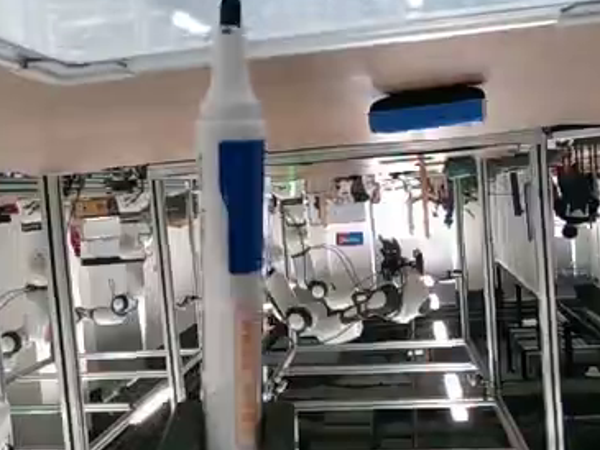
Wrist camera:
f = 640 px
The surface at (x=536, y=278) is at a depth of 188.8 cm.
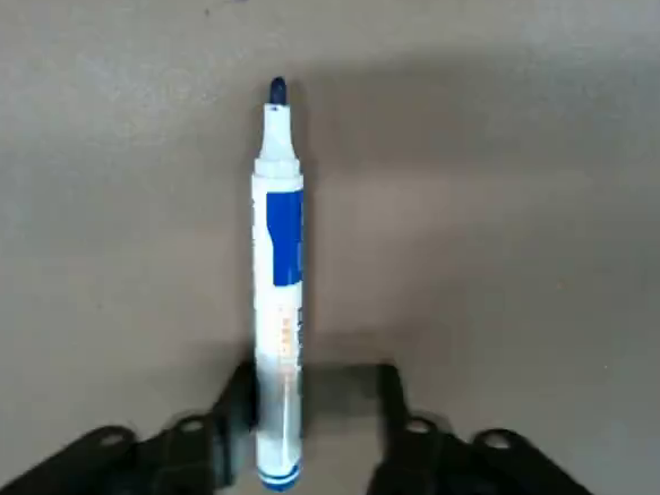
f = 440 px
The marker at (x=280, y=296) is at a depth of 13.0 cm.
